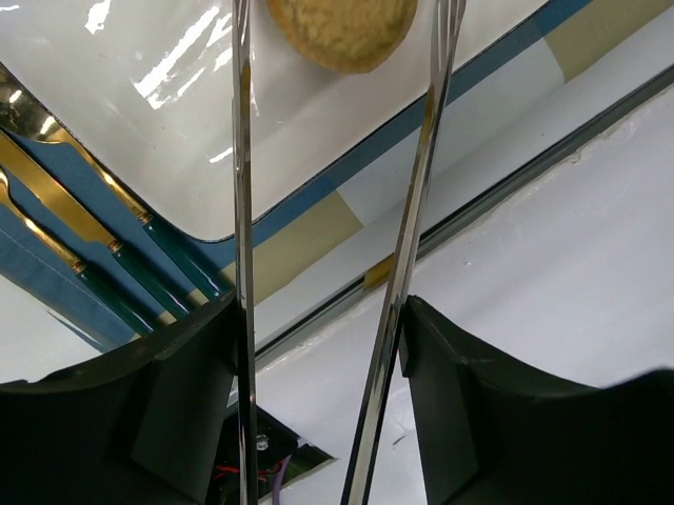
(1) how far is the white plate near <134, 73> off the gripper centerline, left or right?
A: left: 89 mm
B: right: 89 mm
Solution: A
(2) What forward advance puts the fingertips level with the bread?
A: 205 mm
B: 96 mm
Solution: B
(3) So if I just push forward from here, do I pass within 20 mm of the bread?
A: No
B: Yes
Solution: A
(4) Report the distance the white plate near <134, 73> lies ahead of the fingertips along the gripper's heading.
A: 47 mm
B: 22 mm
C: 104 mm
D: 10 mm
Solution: C
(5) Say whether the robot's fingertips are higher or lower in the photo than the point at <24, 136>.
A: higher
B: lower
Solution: B
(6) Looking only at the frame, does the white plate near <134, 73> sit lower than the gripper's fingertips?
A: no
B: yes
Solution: A
